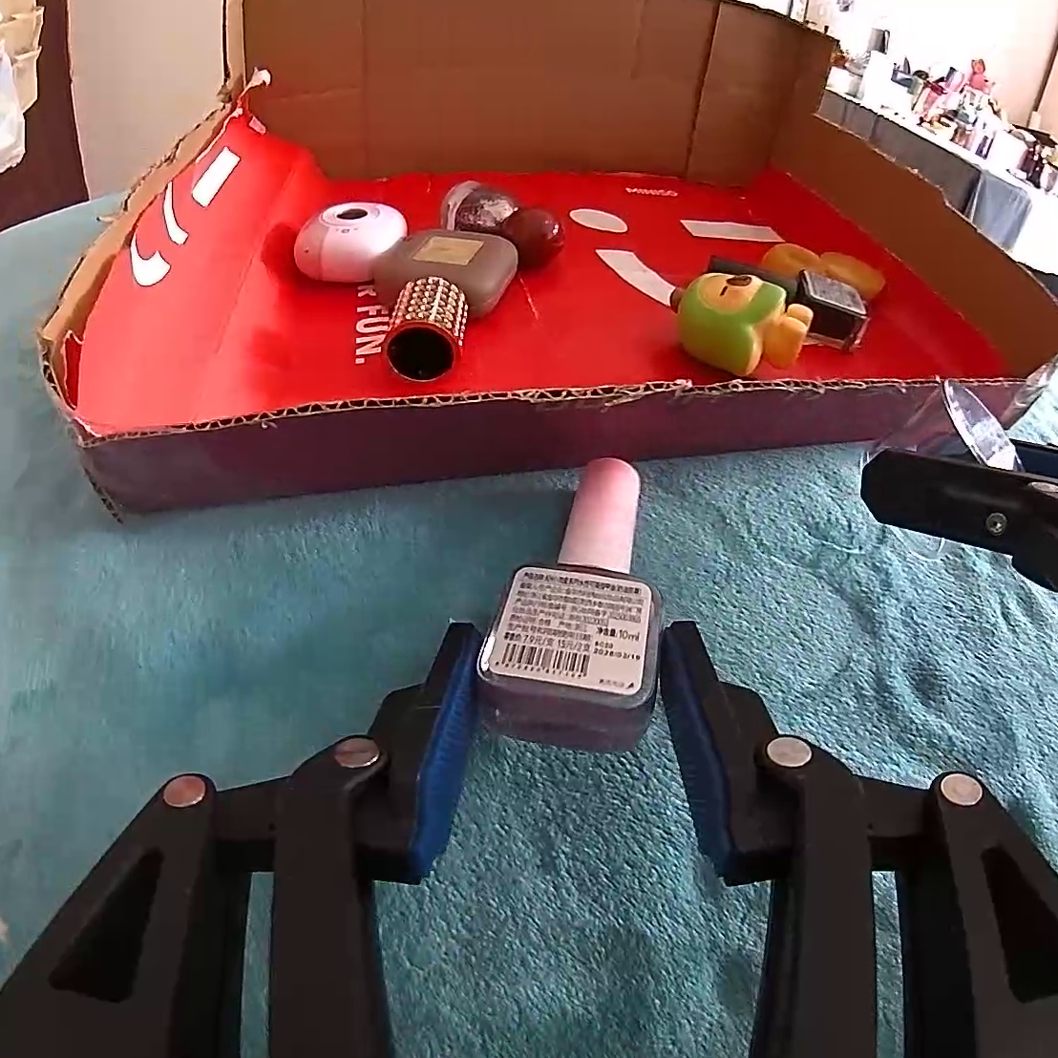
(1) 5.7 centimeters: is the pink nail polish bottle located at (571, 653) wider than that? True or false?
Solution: False.
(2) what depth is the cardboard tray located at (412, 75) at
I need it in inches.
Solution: The cardboard tray located at (412, 75) sits about 10.6 inches away.
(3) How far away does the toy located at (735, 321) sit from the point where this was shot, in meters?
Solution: It's about 0.189 meters away.
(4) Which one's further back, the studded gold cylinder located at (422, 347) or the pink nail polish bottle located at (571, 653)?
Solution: The studded gold cylinder is more distant.
